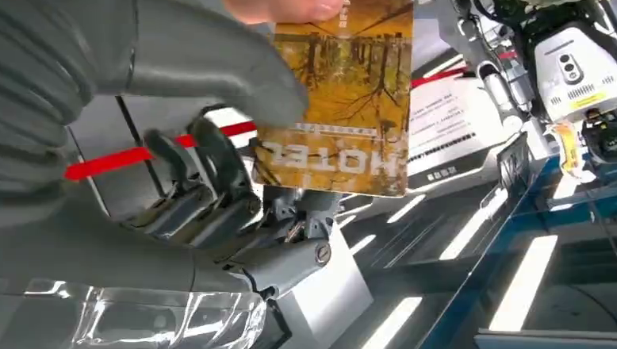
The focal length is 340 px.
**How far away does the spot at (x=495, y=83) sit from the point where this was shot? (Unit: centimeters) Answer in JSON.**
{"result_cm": 174.4}

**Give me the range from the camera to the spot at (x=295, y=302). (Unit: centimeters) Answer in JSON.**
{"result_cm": 377.1}

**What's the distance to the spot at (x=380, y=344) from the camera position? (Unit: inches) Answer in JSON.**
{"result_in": 116.3}

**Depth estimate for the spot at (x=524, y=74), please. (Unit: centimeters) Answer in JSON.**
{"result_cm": 165.1}

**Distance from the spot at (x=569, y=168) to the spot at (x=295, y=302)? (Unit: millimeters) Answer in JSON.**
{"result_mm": 2941}

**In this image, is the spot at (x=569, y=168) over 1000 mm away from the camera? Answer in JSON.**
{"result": true}

